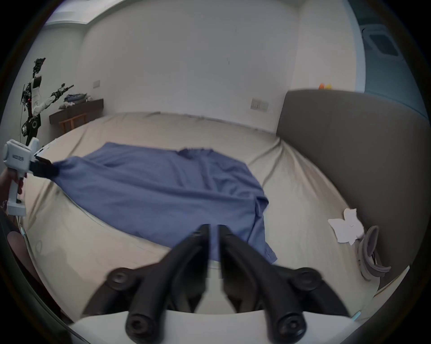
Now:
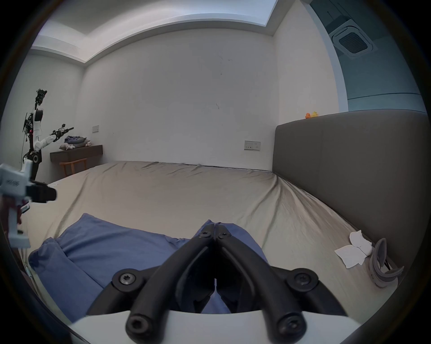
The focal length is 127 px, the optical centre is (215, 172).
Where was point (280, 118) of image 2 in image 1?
[292, 83]
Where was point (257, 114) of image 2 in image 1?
[269, 75]
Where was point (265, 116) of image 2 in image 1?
[277, 78]
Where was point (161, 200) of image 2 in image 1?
[160, 144]
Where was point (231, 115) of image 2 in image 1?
[241, 71]
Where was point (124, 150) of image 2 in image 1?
[125, 101]
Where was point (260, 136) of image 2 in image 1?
[268, 97]
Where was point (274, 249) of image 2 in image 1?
[269, 200]
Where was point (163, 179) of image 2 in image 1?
[164, 126]
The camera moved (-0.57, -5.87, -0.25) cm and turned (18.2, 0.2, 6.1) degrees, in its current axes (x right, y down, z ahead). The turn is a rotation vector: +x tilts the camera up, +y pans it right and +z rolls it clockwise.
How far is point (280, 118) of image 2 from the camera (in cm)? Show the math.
In image 1: (292, 83)
Lens distortion: too large to triangulate
Estimated depth ≈ 120.0 cm
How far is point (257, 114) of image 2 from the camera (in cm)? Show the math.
In image 1: (269, 75)
Lens distortion: too large to triangulate
Estimated depth ≈ 121.6 cm
